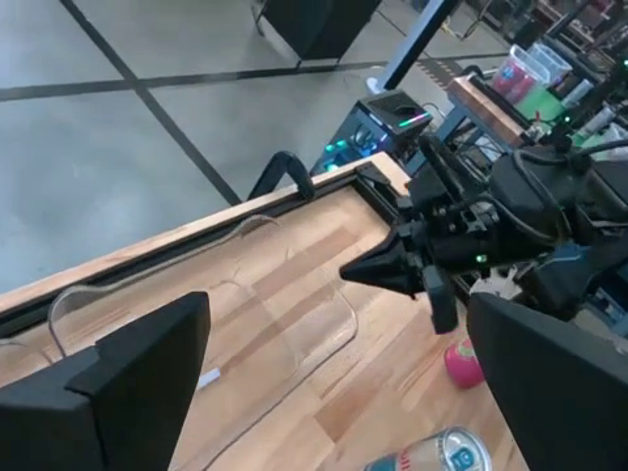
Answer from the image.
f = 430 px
How far do the arm's fingertips sit from the can at pixel x=453, y=450? [millimeters]
=> roughly 328 mm
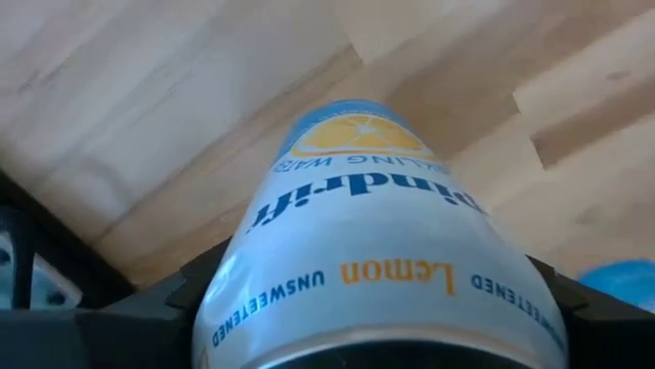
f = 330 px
How far do the arm's fingertips sit from the can? [millimeters]
=> roughly 61 mm
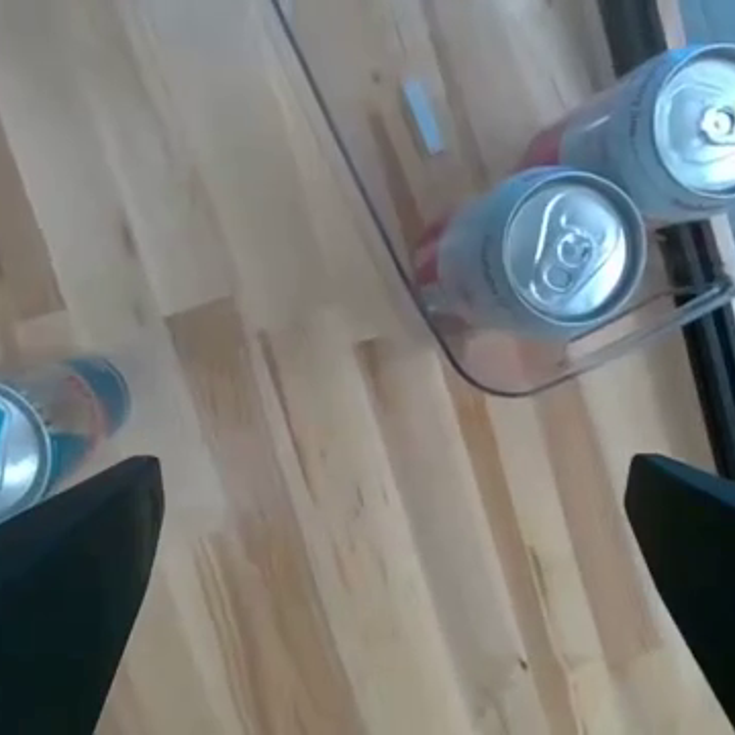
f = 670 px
How far do the arm's fingertips sit from the silver can at pixel x=529, y=264? [millimeters]
=> roughly 149 mm
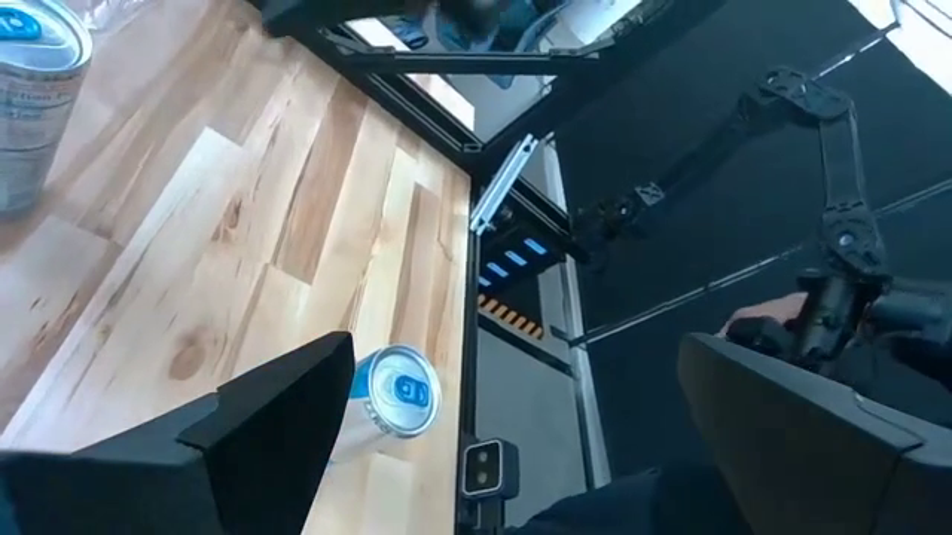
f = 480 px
How far do the arm's fingertips sit from the can at pixel x=45, y=34? [millimeters]
=> roughly 262 mm
